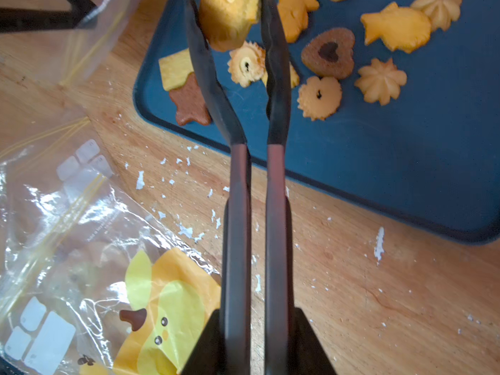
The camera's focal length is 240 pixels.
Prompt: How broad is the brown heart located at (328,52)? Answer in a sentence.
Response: The brown heart located at (328,52) is approximately 2.0 in in width.

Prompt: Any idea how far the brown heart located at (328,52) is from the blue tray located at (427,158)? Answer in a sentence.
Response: The 3D distance between the brown heart located at (328,52) and the blue tray located at (427,158) comes to 5.3 in.

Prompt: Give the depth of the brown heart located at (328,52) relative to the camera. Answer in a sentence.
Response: The scene depth at the brown heart located at (328,52) is 9.4 in.

